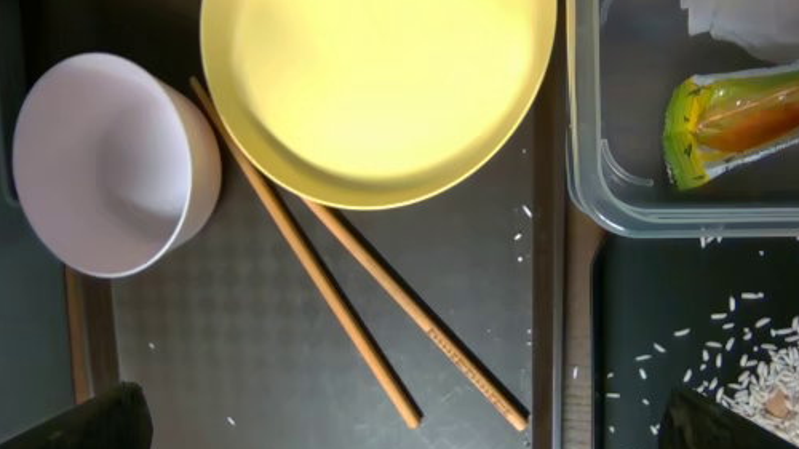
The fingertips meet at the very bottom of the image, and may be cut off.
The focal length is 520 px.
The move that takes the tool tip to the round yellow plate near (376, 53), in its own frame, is 0.5 in left, 1.9 in up and 8.6 in forward.
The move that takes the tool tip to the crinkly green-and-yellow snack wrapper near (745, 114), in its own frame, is 5.8 in right, 1.2 in up and 5.9 in forward.
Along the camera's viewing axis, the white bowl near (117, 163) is 12.9 in out.
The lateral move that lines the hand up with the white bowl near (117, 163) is 7.1 in left.
